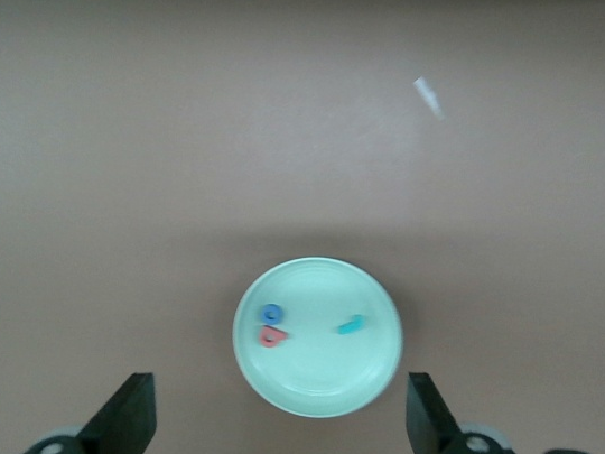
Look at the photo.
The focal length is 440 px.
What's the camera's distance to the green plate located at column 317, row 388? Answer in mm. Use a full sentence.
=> In this image, the depth of the green plate located at column 317, row 388 is roughly 543 millimeters.
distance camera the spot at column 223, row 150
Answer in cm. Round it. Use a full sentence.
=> From where the picture was taken, the spot at column 223, row 150 is about 53 centimeters away.
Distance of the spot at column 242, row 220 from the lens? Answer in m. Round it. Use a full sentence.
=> The spot at column 242, row 220 lies at roughly 0.53 meters from the camera.
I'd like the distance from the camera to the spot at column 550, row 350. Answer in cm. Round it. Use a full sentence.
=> Measured from the camera, the spot at column 550, row 350 is 52 centimeters away.
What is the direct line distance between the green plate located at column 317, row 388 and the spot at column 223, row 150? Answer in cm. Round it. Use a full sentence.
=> The direct distance between the green plate located at column 317, row 388 and the spot at column 223, row 150 works out to 32 centimeters.
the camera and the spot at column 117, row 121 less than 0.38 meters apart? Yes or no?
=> No.
